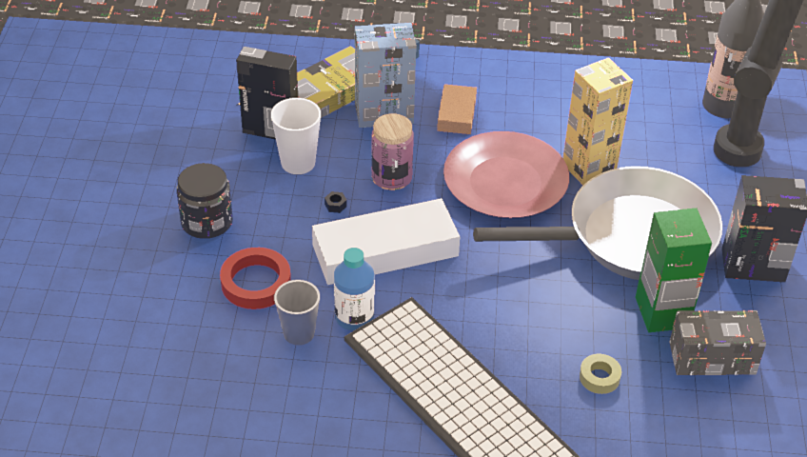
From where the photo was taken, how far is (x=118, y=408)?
76.44 inches

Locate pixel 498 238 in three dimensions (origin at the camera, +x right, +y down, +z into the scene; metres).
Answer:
(0.147, 0.016, 2.111)

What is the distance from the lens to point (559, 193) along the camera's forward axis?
224.1 centimetres

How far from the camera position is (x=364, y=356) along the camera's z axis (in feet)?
6.569

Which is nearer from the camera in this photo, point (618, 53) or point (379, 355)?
point (379, 355)

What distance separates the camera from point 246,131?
2.355 m

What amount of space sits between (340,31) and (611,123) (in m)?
2.023

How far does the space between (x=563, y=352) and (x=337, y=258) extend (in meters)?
0.375

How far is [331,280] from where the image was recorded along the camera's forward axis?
2.111 meters

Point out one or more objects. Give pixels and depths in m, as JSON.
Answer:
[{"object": "box", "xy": [389, 238], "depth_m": 2.127}]

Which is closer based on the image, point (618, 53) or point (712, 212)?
point (712, 212)

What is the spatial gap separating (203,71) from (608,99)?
0.766m

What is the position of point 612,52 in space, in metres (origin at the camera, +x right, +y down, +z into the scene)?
(0.626, -0.527, 4.065)

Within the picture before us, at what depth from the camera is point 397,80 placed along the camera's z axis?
2311mm

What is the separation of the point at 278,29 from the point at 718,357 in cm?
242.6

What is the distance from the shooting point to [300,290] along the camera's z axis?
6.626 feet

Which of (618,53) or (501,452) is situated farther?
(618,53)

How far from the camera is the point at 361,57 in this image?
2265 millimetres
